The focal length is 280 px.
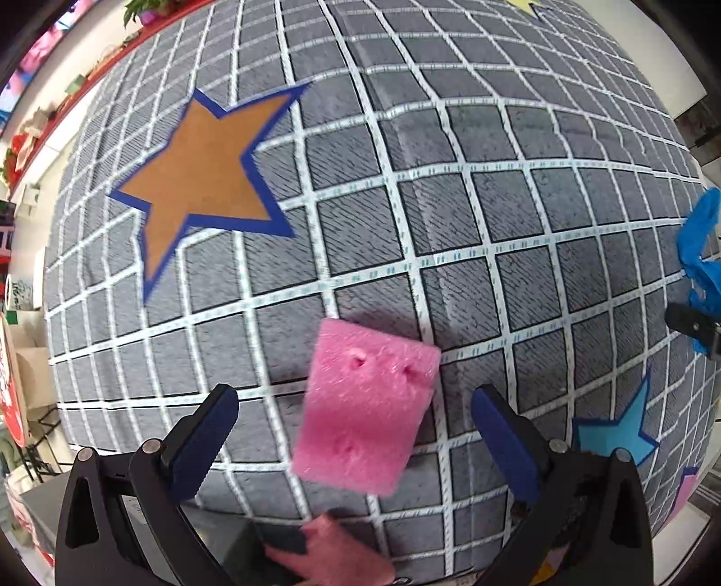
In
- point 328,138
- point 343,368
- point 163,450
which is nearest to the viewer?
point 163,450

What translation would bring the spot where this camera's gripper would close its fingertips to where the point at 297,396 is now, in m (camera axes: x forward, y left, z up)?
(0.011, 0.030, -0.013)

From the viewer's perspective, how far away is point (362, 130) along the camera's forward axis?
5.39 inches

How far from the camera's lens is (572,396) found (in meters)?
0.124

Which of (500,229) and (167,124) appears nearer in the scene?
(500,229)

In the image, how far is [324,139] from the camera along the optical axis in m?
0.139

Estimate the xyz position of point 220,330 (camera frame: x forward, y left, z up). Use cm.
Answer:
(14.6, 7.7, -1.3)

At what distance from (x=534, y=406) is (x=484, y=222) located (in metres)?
0.108

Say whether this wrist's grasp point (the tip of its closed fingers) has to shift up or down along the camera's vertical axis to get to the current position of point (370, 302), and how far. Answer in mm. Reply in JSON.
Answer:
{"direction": "up", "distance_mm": 37}

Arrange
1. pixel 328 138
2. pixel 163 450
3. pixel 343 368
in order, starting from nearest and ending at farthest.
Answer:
pixel 163 450, pixel 343 368, pixel 328 138

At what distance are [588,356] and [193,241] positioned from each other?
0.841ft

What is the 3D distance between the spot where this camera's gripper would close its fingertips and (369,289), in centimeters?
4.5

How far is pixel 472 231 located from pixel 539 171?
0.222 ft

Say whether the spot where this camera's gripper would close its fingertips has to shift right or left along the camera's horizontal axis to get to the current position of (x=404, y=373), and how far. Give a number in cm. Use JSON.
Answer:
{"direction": "right", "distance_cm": 2.1}

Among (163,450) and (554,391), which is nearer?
(163,450)

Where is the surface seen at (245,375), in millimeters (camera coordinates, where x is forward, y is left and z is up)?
(144, 61, -38)

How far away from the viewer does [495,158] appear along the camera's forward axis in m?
0.129

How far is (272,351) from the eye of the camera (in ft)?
0.468

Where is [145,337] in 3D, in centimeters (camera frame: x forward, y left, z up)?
(15.3, 14.5, -2.1)

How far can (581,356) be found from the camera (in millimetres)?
124

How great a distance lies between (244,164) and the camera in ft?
0.473

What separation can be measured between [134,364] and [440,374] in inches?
8.18

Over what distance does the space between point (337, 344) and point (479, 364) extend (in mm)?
76

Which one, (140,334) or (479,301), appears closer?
(479,301)

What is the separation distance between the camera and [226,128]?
14.6cm

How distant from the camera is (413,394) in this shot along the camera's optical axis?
111 millimetres

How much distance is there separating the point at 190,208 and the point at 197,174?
25mm
